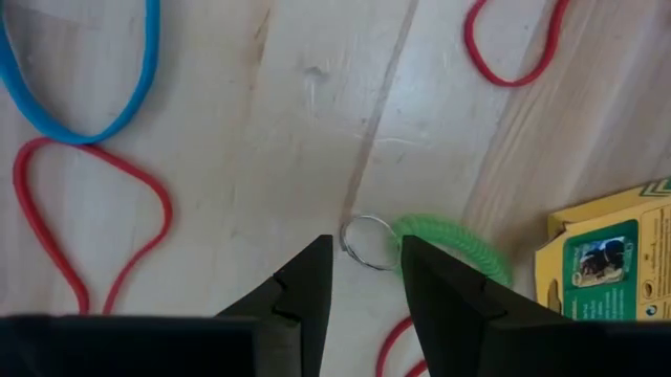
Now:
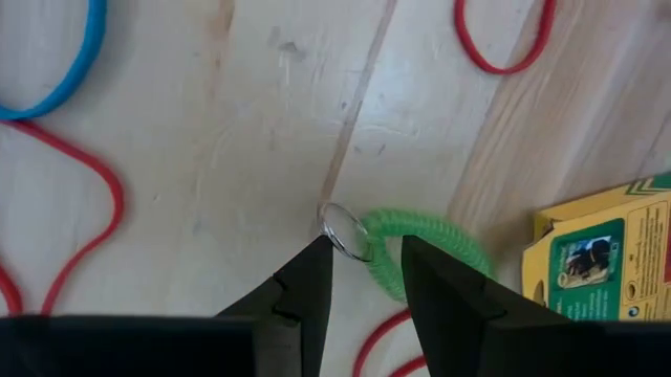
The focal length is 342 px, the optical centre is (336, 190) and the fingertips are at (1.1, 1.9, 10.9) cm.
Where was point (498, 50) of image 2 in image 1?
[507, 64]
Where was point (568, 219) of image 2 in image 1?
[581, 221]
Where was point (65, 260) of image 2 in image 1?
[123, 263]
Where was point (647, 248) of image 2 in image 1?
[663, 248]
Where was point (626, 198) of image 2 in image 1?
[640, 199]
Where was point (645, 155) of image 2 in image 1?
[659, 156]
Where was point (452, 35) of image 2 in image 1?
[463, 52]
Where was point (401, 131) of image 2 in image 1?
[417, 142]
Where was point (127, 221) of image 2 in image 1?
[175, 227]
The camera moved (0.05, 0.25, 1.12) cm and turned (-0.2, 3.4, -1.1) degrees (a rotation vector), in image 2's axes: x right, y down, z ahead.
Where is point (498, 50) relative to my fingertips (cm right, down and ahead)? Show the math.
Same point in image 1: (507, 64)
Lens distortion: small
Corrected for the turn = (507, 64) rotated by (0.2, -3.4, 1.1) degrees = (485, 69)
Shift in y = 69 - 50 = 19 px
Pixels from centre = 69 - 190 = -121 px
Depth = (focal length · move down - pixels from centre · move ahead) / shift = (342 · 0.25 - (-121) · 1.12) / 19 = (85.5 - (-135.52)) / 19 = 221.02 / 19 = 11.6 cm
Right of the camera = (x - centre x) · depth / focal length = (498 - 336) · 11.6 / 342 = 5.5 cm
Down from the camera = (y - centre y) · depth / focal length = (50 - 190) · 11.6 / 342 = -4.7 cm
From the fingertips = (right, down, depth) - fingertips = (5.5, -4.7, 11.6) - (1.1, 1.9, 10.9) = (4.4, -6.6, 0.7) cm
Would closing now pinch that exact spot? no
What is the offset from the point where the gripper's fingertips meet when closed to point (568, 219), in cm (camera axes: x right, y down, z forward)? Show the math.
Same point in image 1: (581, 221)
Lens distortion: small
Corrected for the turn = (581, 221) rotated by (0.2, -3.4, 1.1) degrees = (551, 223)
Shift in x = 551 - 568 = -17 px
Pixels from centre = 551 - 336 = 215 px
Depth = (focal length · move right - pixels from centre · move ahead) / shift = (342 · 0.05 - 215 · 1.12) / (-17) = (17.1 - 240.8) / (-17) = -223.7 / (-17) = 13.2 cm
Right of the camera = (x - centre x) · depth / focal length = (568 - 336) · 13.2 / 342 = 9.0 cm
Down from the camera = (y - centre y) · depth / focal length = (219 - 190) · 13.2 / 342 = 1.1 cm
From the fingertips = (right, down, depth) - fingertips = (9.0, 1.1, 13.2) - (1.1, 1.9, 10.9) = (7.9, -0.8, 2.3) cm
Would closing now pinch that exact spot? no
